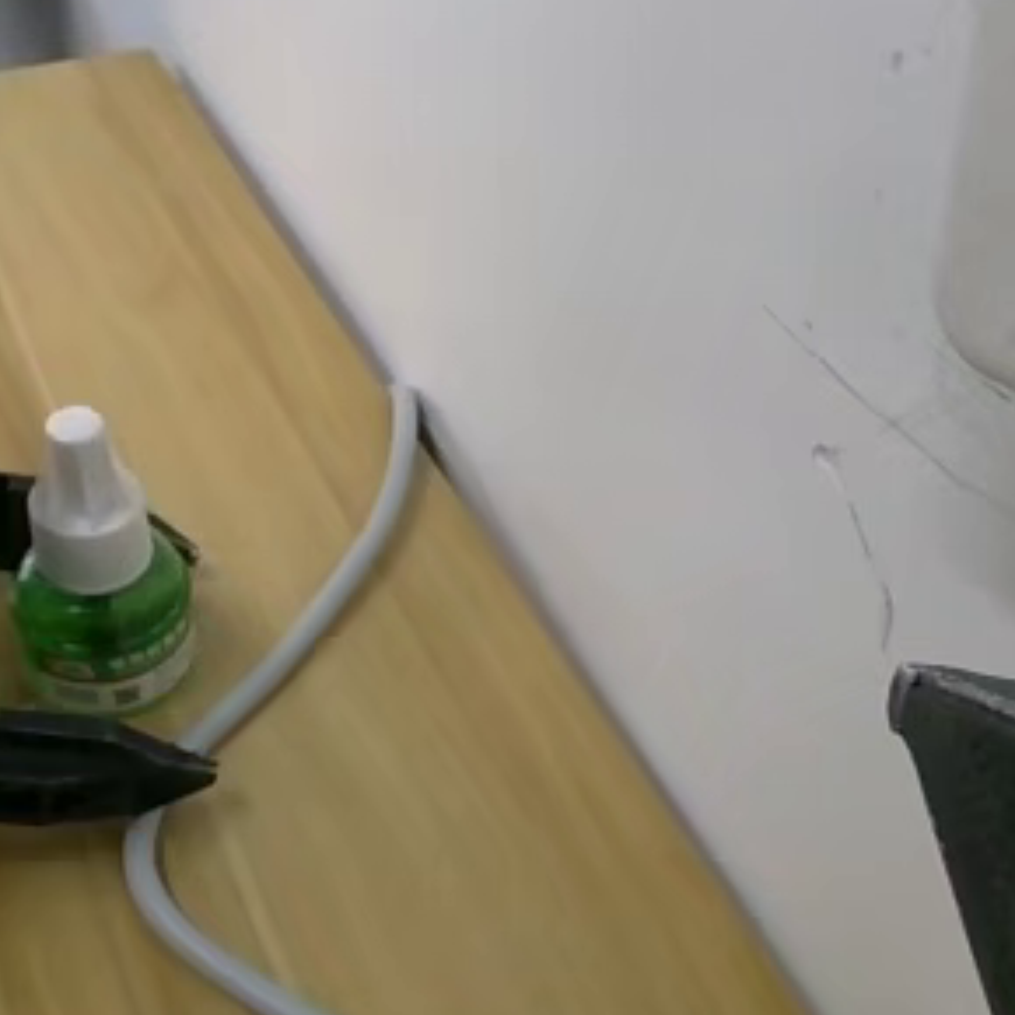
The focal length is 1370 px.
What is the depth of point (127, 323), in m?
0.460
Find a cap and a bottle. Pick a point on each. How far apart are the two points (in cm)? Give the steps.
Cap: pixel (85, 509), depth ≈ 32.6 cm
Bottle: pixel (99, 600), depth ≈ 33.5 cm
Offset across the image ≈ 2.2 cm
Depth offset = 33.5 − 32.6 = 0.9 cm
Total distance = √(offset across the image² + depth offset²) = √(2.2² + 0.9²) = 2.4 cm
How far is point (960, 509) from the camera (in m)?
0.219
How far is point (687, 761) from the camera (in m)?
0.346
